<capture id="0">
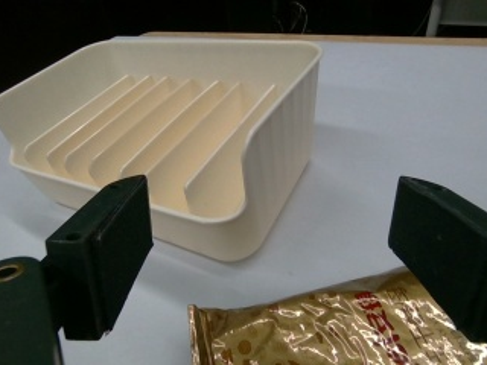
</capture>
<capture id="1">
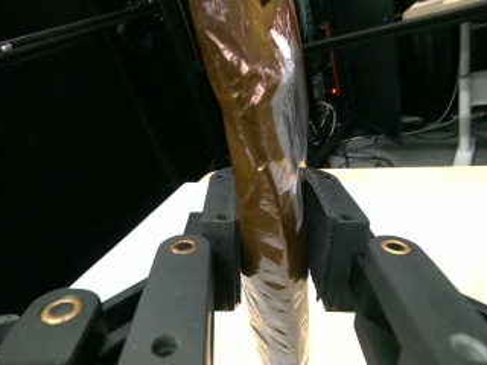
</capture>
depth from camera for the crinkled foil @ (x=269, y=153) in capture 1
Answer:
71mm
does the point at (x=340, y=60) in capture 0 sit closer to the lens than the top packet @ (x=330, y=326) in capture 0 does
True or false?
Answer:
False
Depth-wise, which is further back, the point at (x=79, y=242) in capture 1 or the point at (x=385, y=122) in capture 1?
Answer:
The point at (x=385, y=122) in capture 1
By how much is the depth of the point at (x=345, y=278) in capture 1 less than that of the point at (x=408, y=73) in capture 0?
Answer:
276mm
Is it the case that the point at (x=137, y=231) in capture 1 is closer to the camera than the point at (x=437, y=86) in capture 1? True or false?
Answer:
True
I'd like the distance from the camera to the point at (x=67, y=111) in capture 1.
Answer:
1131mm
